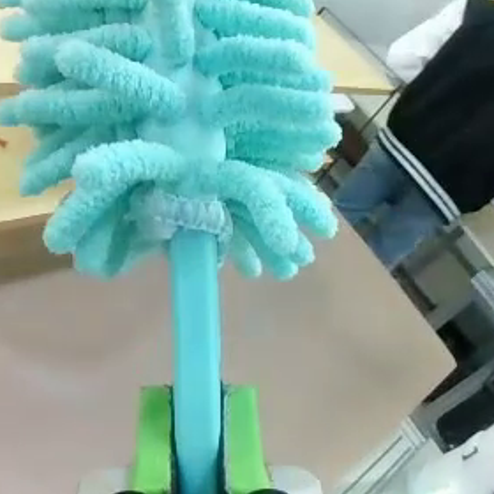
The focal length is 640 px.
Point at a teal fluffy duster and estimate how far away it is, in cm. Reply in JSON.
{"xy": [175, 96], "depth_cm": 11.7}
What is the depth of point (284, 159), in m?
0.133
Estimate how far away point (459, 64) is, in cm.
159.8
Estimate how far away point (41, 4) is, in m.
0.121
